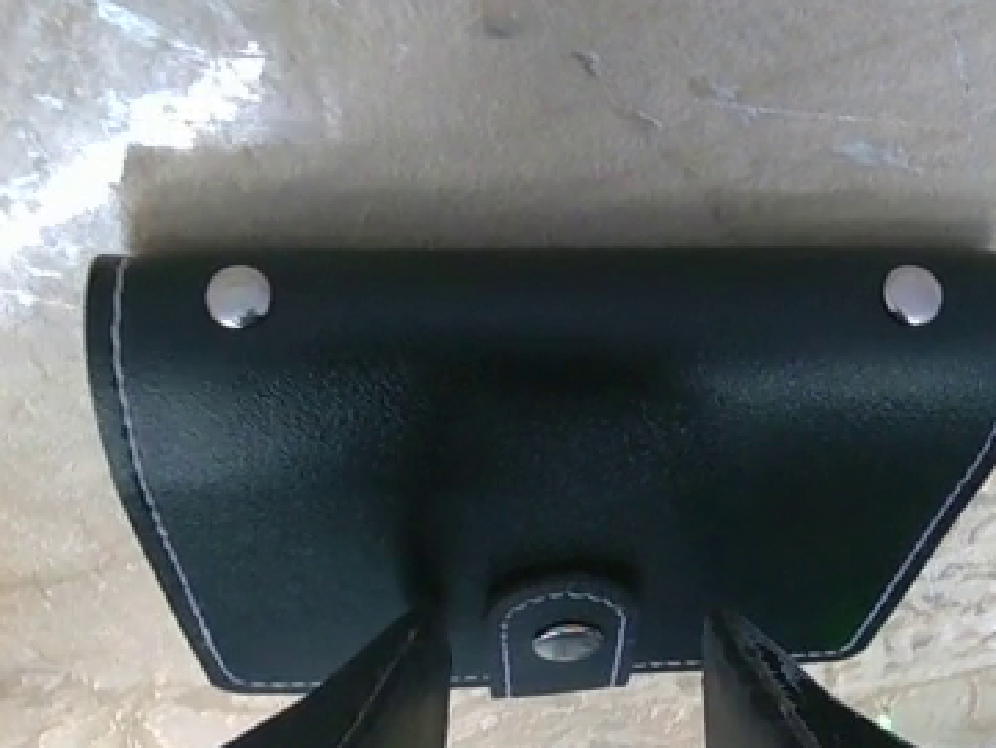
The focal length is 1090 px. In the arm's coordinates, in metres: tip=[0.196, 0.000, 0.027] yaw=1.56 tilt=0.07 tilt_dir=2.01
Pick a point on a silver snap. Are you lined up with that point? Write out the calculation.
Silver snap: at (241, 296)
Going straight down, the gripper lands at: (574, 637)
Offset right in the picture ≈ -0.034 m
Offset up in the picture ≈ 0.055 m
Picture right, in the arm's axes = (cos(yaw), sin(yaw)) = (cos(1.56), sin(1.56)) = (0.011, 1.000)
Picture up, in the arm's axes = (-sin(yaw), cos(yaw)) = (-1.000, 0.011)
Move = offset right × picture right + offset up × picture up = -0.034 × (0.011, 1.000) + 0.055 × (-1.000, 0.011) = (-0.055, -0.033) m
New position = tip + move = (0.196, 0.000) + (-0.055, -0.033) = (0.141, -0.033) m
Length of the move = √((-0.055)² + (-0.033)²) = 0.064 m
Lined up (within 0.02 m)? 0.064 ≥ 0.02, so no
